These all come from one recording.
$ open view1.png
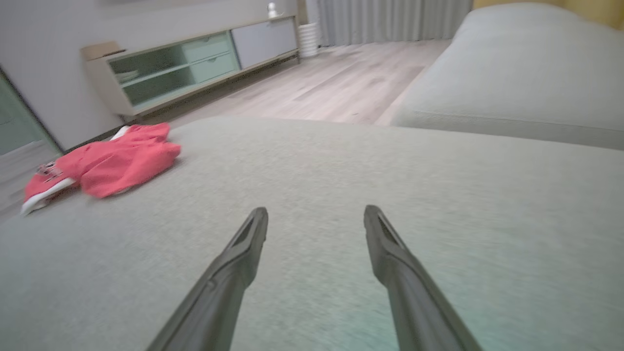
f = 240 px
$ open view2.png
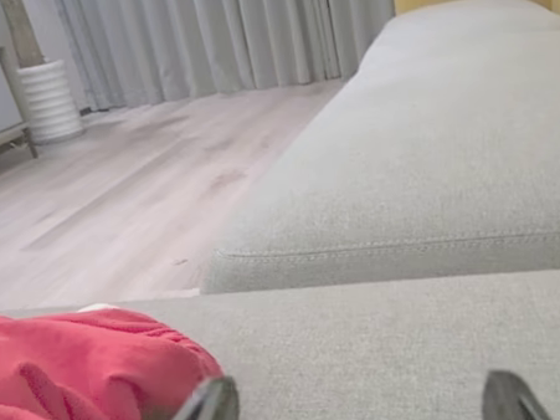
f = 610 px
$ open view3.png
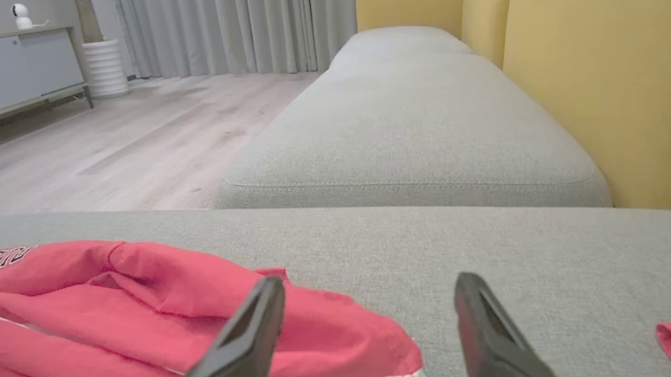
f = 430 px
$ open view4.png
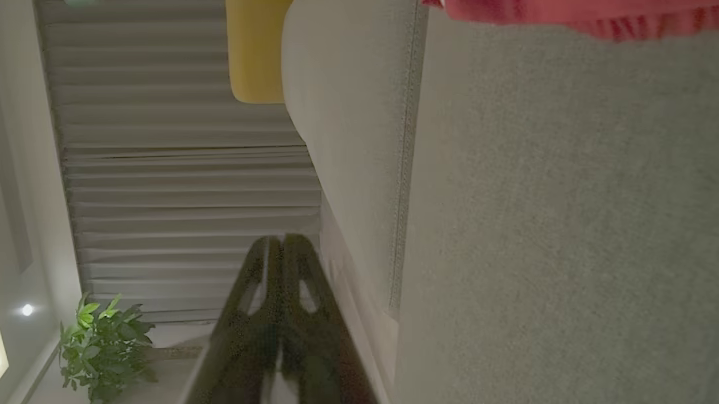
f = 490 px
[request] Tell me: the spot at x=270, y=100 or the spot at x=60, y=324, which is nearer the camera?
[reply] spot at x=270, y=100
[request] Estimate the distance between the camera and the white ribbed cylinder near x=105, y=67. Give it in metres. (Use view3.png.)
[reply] 3.120
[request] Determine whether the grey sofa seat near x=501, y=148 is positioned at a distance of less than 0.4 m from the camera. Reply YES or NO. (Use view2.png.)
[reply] NO
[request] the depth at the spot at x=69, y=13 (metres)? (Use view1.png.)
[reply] 1.389
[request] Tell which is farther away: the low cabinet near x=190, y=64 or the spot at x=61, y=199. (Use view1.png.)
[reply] low cabinet near x=190, y=64
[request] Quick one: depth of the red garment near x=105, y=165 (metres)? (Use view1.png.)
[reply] 0.295
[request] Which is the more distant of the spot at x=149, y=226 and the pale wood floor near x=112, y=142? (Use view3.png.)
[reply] pale wood floor near x=112, y=142
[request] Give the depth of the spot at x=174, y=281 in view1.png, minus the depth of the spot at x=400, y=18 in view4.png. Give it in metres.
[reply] -0.390
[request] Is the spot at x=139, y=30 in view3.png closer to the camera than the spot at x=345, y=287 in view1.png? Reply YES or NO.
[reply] NO
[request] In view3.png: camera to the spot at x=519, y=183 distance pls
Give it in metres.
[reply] 0.530
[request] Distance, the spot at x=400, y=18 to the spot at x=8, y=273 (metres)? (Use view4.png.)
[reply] 3.840
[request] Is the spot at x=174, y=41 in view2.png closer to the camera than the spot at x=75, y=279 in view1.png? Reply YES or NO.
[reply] NO
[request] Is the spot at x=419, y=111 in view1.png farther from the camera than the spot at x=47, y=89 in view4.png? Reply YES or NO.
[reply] NO
